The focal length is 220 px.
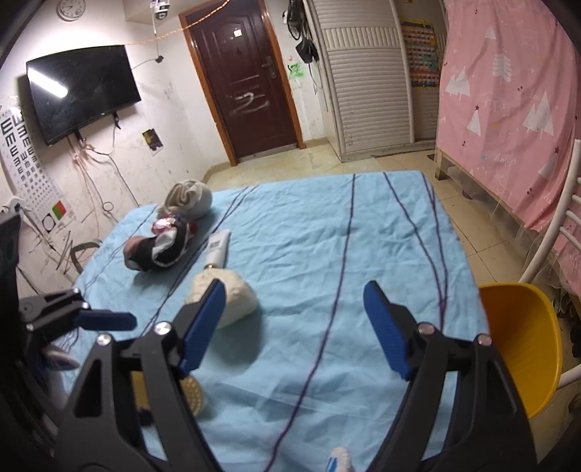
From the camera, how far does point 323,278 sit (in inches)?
7.26

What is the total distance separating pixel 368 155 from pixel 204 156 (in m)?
1.868

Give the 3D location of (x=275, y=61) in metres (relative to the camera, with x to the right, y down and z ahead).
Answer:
(-0.202, -1.760, 1.857)

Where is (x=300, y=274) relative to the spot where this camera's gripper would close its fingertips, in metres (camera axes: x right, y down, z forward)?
(0.004, 0.003, 0.064)

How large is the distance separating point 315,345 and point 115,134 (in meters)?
1.676

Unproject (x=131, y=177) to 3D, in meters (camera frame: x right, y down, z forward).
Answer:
(-1.121, -0.355, 1.219)

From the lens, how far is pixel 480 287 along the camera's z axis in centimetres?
22.4

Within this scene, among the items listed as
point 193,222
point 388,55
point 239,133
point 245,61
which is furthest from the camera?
point 239,133

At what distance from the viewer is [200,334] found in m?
0.078

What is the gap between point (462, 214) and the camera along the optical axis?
1150mm

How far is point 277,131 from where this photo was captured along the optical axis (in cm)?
237.8

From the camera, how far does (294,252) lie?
8.47 inches

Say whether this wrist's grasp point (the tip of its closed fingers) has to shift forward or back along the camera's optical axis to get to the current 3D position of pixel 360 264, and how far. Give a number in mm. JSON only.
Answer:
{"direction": "forward", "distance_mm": 57}

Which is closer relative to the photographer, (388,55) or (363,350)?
(363,350)

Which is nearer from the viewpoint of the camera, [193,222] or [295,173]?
[193,222]

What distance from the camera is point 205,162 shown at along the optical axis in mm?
2512

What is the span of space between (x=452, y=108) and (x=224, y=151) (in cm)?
236.3

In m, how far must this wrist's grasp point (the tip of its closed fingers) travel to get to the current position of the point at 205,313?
0.058

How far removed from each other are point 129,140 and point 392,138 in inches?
87.00

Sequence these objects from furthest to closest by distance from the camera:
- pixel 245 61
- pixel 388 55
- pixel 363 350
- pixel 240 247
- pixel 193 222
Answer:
pixel 245 61 > pixel 388 55 > pixel 193 222 > pixel 240 247 > pixel 363 350

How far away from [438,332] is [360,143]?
2059 millimetres

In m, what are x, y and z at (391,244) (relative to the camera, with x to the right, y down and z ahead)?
(0.089, 0.014, 0.192)

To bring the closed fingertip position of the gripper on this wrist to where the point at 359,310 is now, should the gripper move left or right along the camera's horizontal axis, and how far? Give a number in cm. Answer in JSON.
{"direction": "right", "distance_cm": 4.7}

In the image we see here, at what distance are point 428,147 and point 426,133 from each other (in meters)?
0.147

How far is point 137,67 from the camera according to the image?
1.165m

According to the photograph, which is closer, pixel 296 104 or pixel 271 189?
pixel 271 189

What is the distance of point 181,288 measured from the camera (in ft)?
0.689
